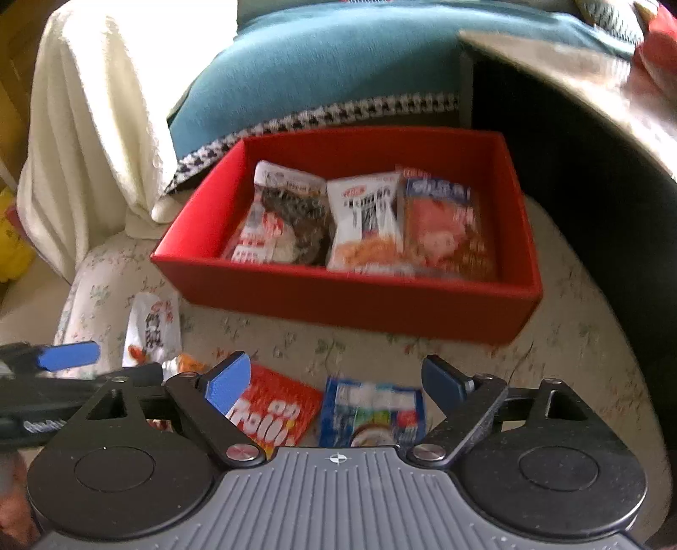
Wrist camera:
The red packet seen at x=271, y=415 sits twenty centimetres from the camera.
The segment joining the blue packet seen at x=372, y=415 and point x=306, y=425 has a length of four centimetres.
Depth-wise, of the red box seen at x=339, y=305 and point x=113, y=121, the nearer is the red box seen at x=339, y=305.
The camera sees the blue packet seen at x=372, y=415 at a depth of nineteen centimetres.
The distance from the camera to point x=462, y=277 comes out to twenty-two centimetres.
In this photo, of point x=306, y=425 and point x=391, y=147, the one closer to the camera is point x=306, y=425.
The distance from the red packet seen at x=271, y=415 to the red box seen at x=339, y=305 is nine centimetres.
The estimated distance from point x=462, y=277 to point x=310, y=127 is twenty-three centimetres.
